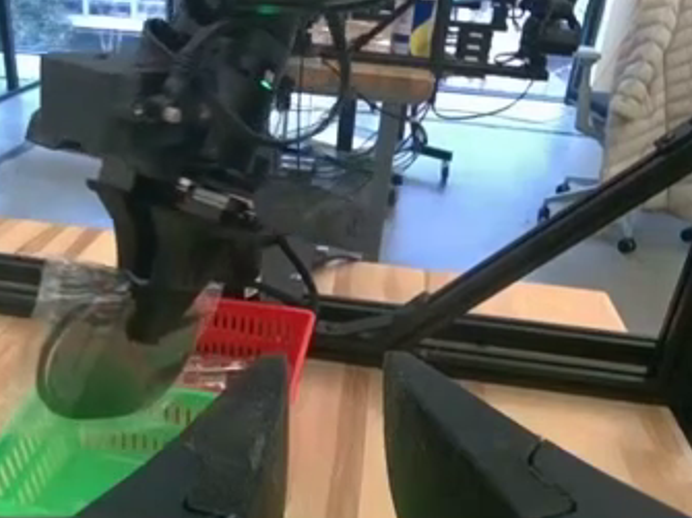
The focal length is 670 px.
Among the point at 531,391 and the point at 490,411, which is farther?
the point at 531,391

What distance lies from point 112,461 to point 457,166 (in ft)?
11.32

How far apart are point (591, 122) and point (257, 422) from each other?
10.750 feet

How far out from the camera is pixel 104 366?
31.4cm

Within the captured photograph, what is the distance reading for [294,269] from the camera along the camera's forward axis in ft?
2.03

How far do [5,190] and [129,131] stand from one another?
2947 mm

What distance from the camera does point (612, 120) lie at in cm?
275.7

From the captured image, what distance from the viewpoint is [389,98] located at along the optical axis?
67.86 inches

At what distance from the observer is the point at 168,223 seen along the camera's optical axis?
0.30m

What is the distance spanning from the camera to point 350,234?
0.907ft

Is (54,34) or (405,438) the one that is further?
(54,34)

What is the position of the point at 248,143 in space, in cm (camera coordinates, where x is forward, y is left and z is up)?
(29.1, 4.3, 5.1)

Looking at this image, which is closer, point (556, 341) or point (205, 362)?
point (205, 362)

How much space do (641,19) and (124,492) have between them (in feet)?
10.23

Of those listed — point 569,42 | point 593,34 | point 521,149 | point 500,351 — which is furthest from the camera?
point 521,149

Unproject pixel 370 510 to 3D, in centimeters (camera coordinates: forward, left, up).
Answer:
(40.9, -1.4, -15.4)

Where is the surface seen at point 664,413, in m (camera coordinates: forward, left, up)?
(0.533, -0.242, -0.119)

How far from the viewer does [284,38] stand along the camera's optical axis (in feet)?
0.95

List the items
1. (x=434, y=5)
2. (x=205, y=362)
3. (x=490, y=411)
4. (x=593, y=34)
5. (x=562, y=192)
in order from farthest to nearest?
1. (x=593, y=34)
2. (x=562, y=192)
3. (x=434, y=5)
4. (x=205, y=362)
5. (x=490, y=411)

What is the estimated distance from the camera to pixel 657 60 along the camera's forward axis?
8.790ft

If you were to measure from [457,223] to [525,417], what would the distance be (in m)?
2.52

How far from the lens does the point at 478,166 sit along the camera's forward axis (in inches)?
147.82

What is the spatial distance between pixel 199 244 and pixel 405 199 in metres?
2.96
